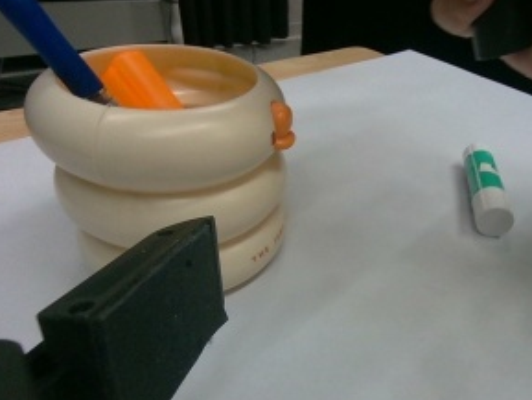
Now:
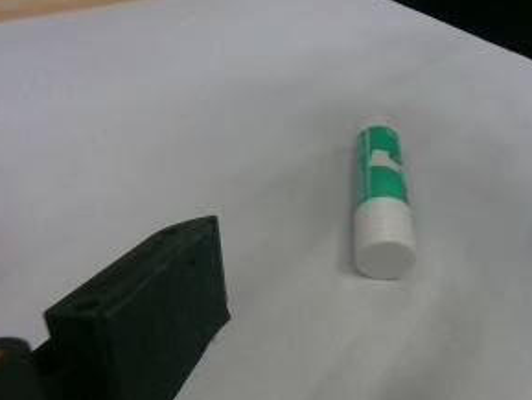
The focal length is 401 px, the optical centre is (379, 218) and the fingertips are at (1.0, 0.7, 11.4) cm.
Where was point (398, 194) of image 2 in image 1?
[498, 185]
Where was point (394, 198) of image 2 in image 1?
[496, 187]
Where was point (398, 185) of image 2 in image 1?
[498, 182]
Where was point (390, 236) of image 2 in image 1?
[498, 206]
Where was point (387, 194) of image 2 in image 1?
[492, 185]
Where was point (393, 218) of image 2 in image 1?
[498, 197]
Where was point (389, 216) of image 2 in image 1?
[495, 196]
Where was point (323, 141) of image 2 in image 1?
[437, 164]
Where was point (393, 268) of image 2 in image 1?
[498, 227]
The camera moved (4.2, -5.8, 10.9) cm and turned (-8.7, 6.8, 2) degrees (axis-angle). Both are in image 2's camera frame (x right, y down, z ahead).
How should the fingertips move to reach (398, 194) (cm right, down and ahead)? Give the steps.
In image 1: (498, 185)
Lens distortion: small
Without the rotation = (498, 185) rotated by (8.7, -6.8, -2) degrees = (448, 121)
Parallax in y = 121 - 194 = -73 px
Pixels from centre = 121 - 218 = -97 px
Depth = (focal length · move down - pixels from centre · move ahead) / parallax = (401 · (-5.8) - (-97) · 10.9) / (-73) = (-2325.8 - (-1057.3)) / (-73) = -1268.5 / (-73) = 17.4 cm
Right of the camera = (x - centre x) · depth / focal length = (398 - 379) · 17.4 / 401 = 0.8 cm
Down from the camera = (y - centre y) · depth / focal length = (194 - 218) · 17.4 / 401 = -1.0 cm
Offset = (right, down, depth) - fingertips = (0.8, -1.0, 17.4) - (1.0, 0.7, 11.4) = (-0.2, -1.7, 6.0) cm
Would closing now pinch that exact spot? no
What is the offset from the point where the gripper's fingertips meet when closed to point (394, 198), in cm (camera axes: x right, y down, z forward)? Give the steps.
In image 1: (496, 187)
Lens distortion: small
Without the rotation = (496, 187) rotated by (8.7, -6.8, -2) degrees = (446, 123)
Parallax in y = 123 - 198 = -75 px
Pixels from centre = 123 - 218 = -95 px
Depth = (focal length · move down - pixels from centre · move ahead) / parallax = (401 · (-5.8) - (-95) · 10.9) / (-75) = (-2325.8 - (-1035.5)) / (-75) = -1290.3 / (-75) = 17.2 cm
Right of the camera = (x - centre x) · depth / focal length = (394 - 379) · 17.2 / 401 = 0.6 cm
Down from the camera = (y - centre y) · depth / focal length = (198 - 218) · 17.2 / 401 = -0.9 cm
Offset = (right, down, depth) - fingertips = (0.6, -0.9, 17.2) - (1.0, 0.7, 11.4) = (-0.4, -1.6, 5.8) cm
Would closing now pinch that exact spot? no
